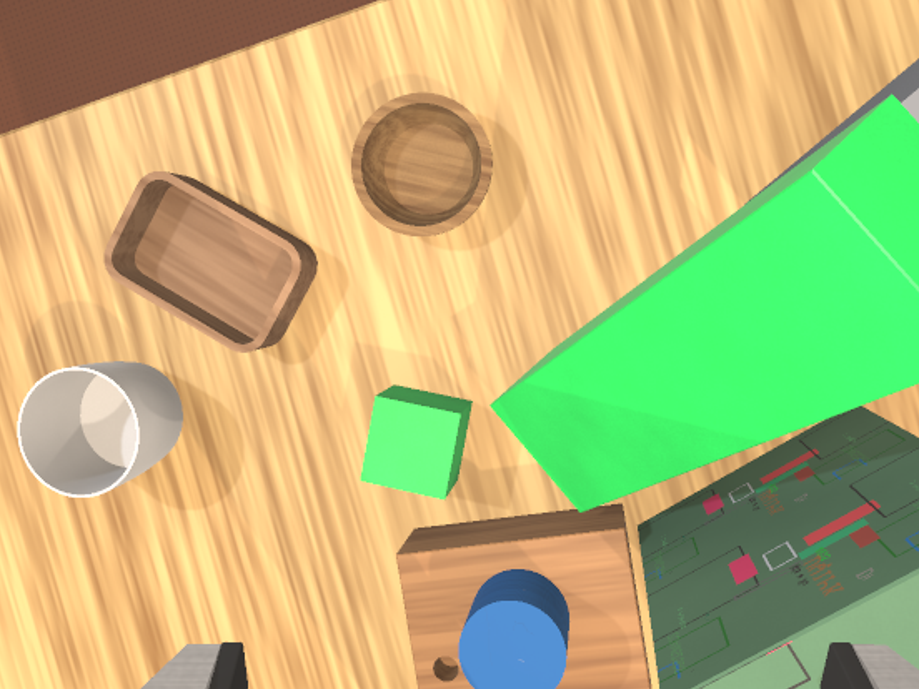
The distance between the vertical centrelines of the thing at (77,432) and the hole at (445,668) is 7 in.
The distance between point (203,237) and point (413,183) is 4 in.
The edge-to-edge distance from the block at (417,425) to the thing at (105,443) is 3 in.
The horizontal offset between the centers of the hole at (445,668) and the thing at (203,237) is 7 in.
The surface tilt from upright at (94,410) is 90°.
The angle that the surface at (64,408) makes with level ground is 86°.
